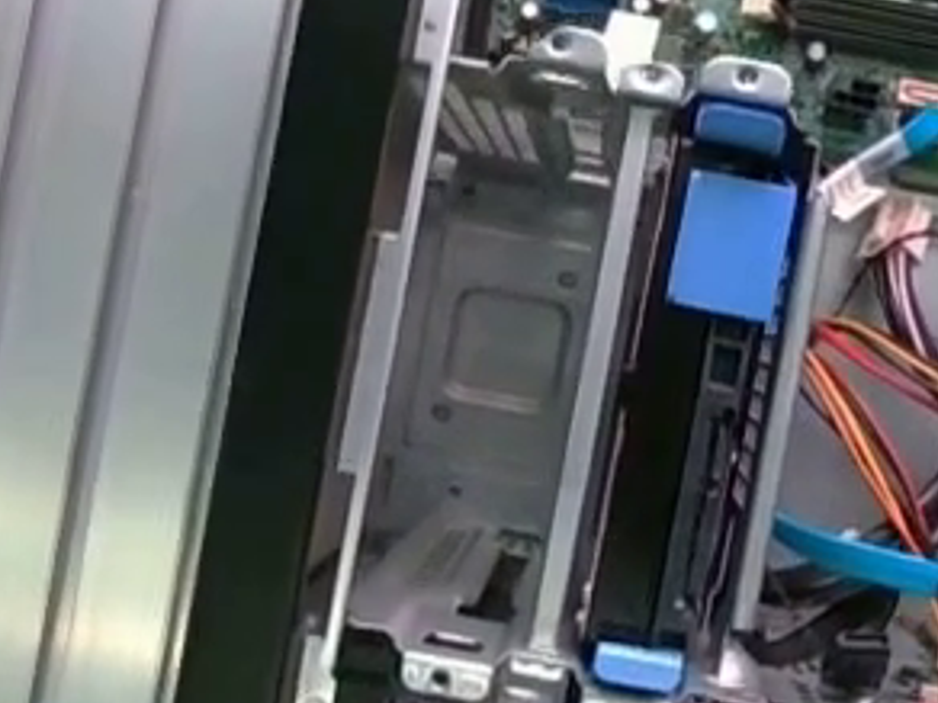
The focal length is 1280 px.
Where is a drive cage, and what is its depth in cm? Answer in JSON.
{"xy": [477, 367], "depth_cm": 40.6}
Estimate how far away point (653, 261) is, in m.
0.251
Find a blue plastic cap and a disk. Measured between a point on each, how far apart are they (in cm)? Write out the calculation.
Blue plastic cap: at (740, 232), depth ≈ 24.6 cm
Disk: at (692, 495), depth ≈ 25.2 cm
Offset across the image ≈ 5.2 cm
Depth offset = 25.2 − 24.6 = 0.6 cm
Total distance = √(offset across the image² + depth offset²) = √(5.2² + 0.6²) = 5.2 cm
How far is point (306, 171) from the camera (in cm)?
23.1
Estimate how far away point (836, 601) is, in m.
0.339
